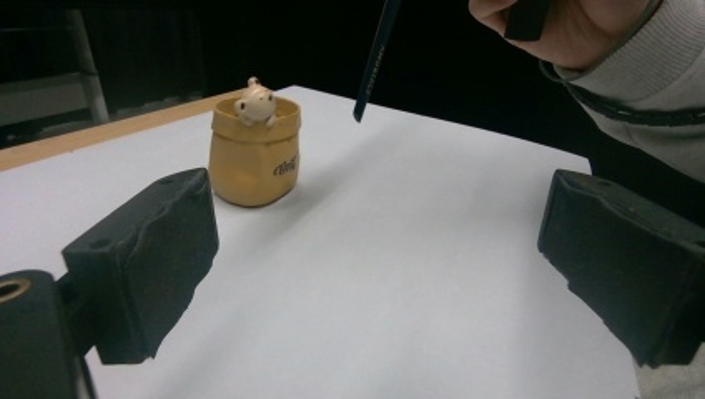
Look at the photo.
estimated depth of the surface at x=461, y=192 = 384mm.
nearest to cam (the surface at x=343, y=330|the surface at x=338, y=87) = The surface at x=343, y=330.
the surface at x=554, y=206 z-depth = 87mm.
depth to the surface at x=240, y=318 = 212mm.
proximity winner the surface at x=268, y=172 vs the surface at x=463, y=290 = The surface at x=463, y=290.
3D distance between the surface at x=461, y=192 and the surface at x=343, y=330 = 227mm.
distance the surface at x=554, y=206 to the surface at x=268, y=172 = 245mm.
